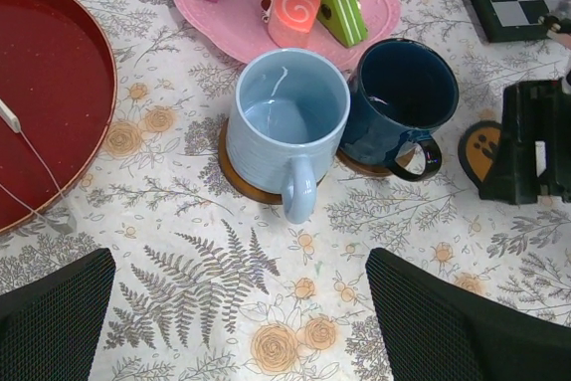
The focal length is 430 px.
To carry the light-blue cup at x=288, y=114 over to the dark-blue cup at x=403, y=85, should the arm head toward the right side of the frame?
yes
If the dark-blue cup at x=403, y=85 and the light-blue cup at x=288, y=114 exchange spots in this image, where does the dark-blue cup at x=403, y=85 sit relative to the light-blue cup at x=288, y=114, right or left?
left
